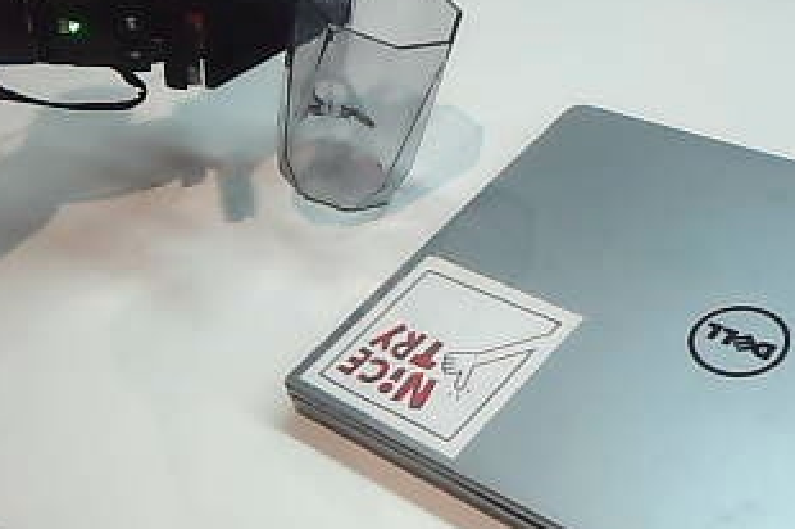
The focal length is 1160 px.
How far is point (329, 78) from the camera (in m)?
0.541
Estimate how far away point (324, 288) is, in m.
0.581
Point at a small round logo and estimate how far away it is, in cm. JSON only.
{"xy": [742, 340], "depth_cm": 47.5}
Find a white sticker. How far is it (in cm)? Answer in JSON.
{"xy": [452, 340], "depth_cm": 50.9}
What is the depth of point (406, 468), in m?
0.485
